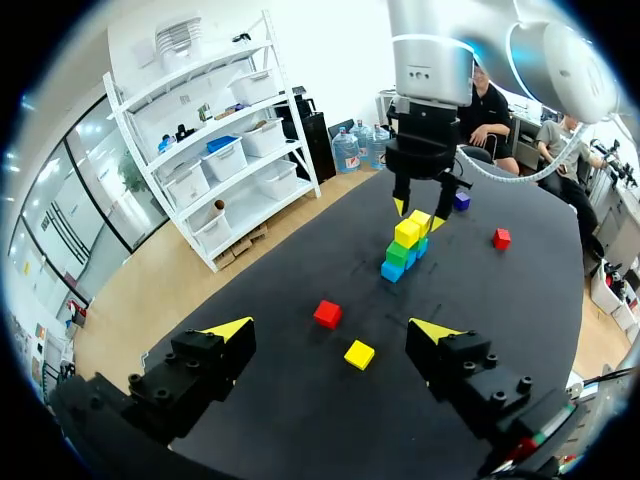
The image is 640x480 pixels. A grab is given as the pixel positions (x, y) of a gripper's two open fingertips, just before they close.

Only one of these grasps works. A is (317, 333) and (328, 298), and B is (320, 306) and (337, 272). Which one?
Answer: A

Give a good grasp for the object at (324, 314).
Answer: [[324, 294], [336, 340]]

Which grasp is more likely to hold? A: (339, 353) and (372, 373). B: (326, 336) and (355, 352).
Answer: A

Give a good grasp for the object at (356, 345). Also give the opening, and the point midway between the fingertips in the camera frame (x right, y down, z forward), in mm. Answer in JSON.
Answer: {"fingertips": [[345, 349], [376, 366]], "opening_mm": 53, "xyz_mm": [44, 162, 268]}

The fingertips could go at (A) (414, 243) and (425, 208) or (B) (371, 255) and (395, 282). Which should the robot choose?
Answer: A

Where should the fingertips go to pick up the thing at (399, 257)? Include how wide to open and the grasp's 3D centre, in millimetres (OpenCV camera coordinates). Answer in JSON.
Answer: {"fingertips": [[390, 228], [433, 246]], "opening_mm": 84, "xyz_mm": [137, -12, 335]}

